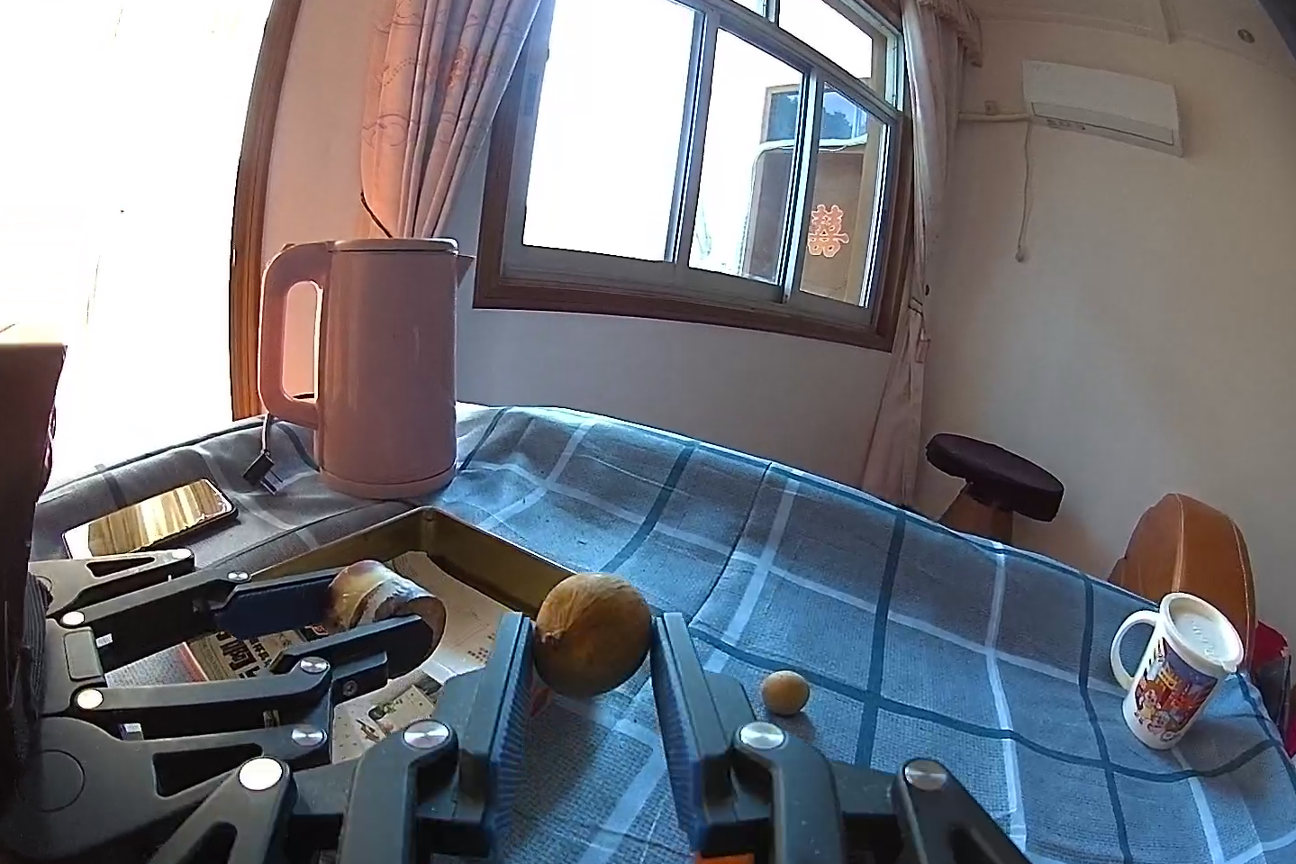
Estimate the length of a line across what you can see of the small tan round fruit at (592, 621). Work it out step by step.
Actual span ~ 2.7 cm
Endpoints: (592, 574), (592, 695)
Span in pixels = 695 - 574 = 121 px
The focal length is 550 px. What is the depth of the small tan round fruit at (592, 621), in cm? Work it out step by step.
Distance = focal length * actual span / span in pixels = 550 * 2.7 / 121 = 12.3 cm
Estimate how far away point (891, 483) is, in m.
2.247
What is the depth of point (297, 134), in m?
0.840
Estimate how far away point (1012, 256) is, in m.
1.745
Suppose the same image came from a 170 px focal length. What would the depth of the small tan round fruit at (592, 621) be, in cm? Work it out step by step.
Distance = focal length * actual span / span in pixels = 170 * 2.7 / 121 = 3.8 cm
